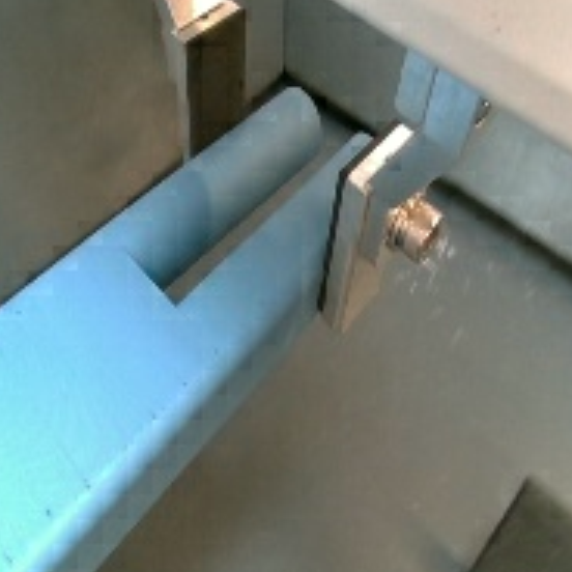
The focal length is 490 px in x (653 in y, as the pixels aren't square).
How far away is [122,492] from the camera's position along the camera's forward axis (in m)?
0.10

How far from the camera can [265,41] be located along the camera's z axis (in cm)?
31.7

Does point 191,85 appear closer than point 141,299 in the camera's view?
No

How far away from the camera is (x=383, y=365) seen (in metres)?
0.23

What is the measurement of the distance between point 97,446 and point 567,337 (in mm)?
229

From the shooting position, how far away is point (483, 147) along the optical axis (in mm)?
277

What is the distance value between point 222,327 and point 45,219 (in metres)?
0.15

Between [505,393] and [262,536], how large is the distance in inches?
4.76

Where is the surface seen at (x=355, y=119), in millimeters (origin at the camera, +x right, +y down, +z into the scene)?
(42, -76, 309)

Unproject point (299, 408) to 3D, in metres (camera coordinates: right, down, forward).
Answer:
(0.006, 0.040, 0.213)

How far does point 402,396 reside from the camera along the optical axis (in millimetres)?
221

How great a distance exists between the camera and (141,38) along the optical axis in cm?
26.4

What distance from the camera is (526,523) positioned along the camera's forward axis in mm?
164

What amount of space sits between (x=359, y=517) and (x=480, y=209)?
15.5cm

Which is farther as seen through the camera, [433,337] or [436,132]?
[433,337]

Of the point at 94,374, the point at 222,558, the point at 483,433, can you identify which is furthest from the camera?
the point at 483,433

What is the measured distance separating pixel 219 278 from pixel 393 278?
0.15 m

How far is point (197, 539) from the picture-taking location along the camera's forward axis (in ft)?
0.59

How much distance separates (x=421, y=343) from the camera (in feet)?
0.78

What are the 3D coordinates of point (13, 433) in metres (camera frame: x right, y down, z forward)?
(-0.057, 0.023, 0.096)

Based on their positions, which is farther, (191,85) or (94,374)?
(191,85)

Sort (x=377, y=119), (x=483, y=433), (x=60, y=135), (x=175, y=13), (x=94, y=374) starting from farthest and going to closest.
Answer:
(x=377, y=119) → (x=60, y=135) → (x=483, y=433) → (x=175, y=13) → (x=94, y=374)

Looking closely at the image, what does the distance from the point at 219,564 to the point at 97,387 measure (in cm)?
9.5
